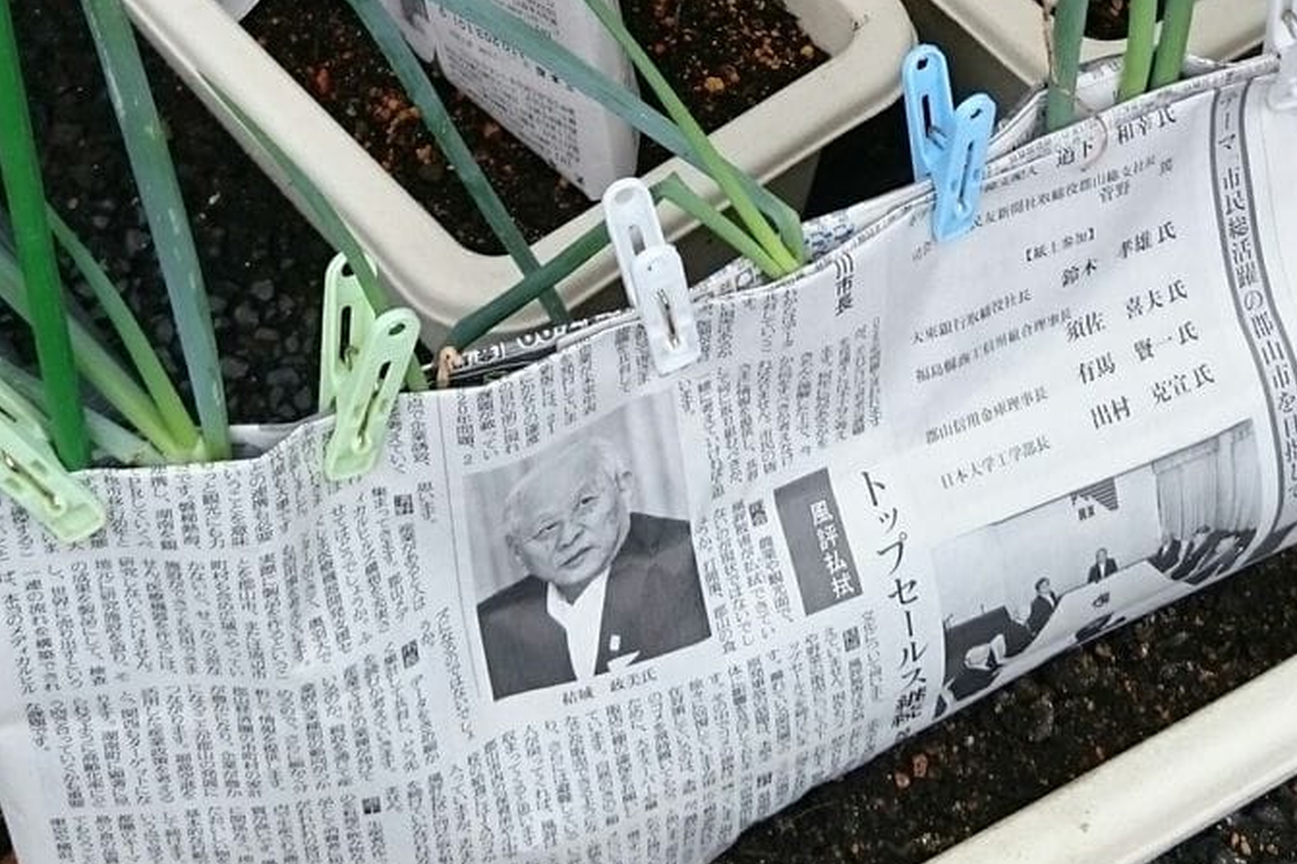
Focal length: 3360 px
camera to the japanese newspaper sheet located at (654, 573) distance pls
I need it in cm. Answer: 100.7 cm
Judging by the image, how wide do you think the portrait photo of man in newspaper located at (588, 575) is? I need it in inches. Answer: 2.3 in
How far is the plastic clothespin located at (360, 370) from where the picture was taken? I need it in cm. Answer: 93.6 cm
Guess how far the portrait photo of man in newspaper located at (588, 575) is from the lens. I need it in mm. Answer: 1000 mm
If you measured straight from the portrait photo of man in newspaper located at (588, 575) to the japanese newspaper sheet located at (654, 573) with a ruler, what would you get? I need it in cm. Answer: 2.1 cm
